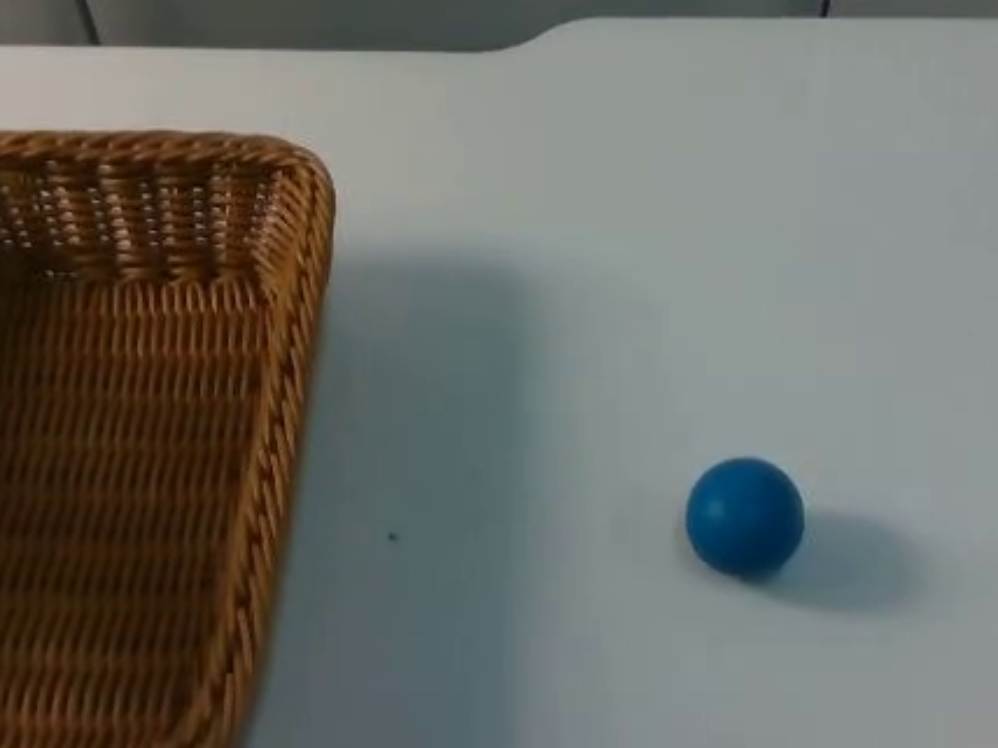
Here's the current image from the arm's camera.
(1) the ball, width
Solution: 4.3 cm
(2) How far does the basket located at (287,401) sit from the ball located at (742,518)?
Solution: 16.6 cm
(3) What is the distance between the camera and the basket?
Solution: 50.3 cm
